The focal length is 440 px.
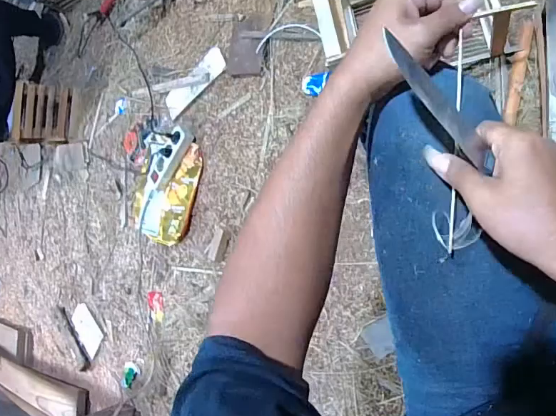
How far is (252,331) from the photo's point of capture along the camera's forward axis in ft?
1.09

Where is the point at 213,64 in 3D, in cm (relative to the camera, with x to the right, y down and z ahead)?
(-19.1, -37.2, 112.4)

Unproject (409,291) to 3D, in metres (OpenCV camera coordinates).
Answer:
(0.119, 0.077, 0.386)

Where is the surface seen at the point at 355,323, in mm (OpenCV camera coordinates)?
(159, 247, 911)

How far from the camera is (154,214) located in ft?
4.02

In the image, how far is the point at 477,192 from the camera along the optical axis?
285 millimetres

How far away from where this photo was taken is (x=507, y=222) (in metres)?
0.27

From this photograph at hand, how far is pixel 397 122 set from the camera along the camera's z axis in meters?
0.36

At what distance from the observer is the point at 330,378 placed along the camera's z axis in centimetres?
93.6

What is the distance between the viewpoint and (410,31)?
12.36 inches

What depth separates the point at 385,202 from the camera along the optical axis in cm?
38.5

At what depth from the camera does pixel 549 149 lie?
0.865 ft
